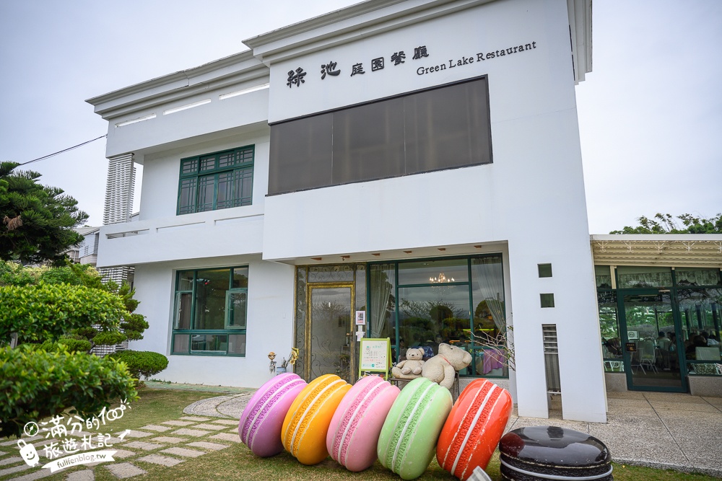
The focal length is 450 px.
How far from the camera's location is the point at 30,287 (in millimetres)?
4184

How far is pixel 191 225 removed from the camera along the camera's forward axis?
437 inches

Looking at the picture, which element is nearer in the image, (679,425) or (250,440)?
(250,440)

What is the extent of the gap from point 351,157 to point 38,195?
8617 millimetres

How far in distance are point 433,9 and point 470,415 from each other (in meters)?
7.39

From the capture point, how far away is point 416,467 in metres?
3.91

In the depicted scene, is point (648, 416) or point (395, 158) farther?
point (395, 158)

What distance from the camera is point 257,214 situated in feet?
33.3

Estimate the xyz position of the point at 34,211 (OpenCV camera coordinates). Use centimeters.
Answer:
(-814, -72, 1123)

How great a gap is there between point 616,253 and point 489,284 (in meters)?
2.45

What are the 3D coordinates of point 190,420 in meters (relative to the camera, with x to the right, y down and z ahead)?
(-2.52, 2.67, 6.68)

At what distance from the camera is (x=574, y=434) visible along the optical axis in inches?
142

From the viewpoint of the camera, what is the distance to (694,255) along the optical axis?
27.1 feet

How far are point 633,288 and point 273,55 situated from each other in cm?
923

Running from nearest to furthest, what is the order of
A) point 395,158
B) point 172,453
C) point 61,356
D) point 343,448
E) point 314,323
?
point 61,356
point 343,448
point 172,453
point 395,158
point 314,323

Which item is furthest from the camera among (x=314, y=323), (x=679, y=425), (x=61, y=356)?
(x=314, y=323)

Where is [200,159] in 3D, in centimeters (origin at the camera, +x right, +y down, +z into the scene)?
(-425, -216, 1192)

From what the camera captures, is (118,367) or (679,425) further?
(679,425)

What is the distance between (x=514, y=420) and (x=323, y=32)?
8006 millimetres

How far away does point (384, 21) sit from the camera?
347 inches

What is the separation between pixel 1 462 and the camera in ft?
15.0

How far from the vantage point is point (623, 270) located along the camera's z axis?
9594 millimetres

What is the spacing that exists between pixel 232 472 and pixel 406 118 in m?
6.39
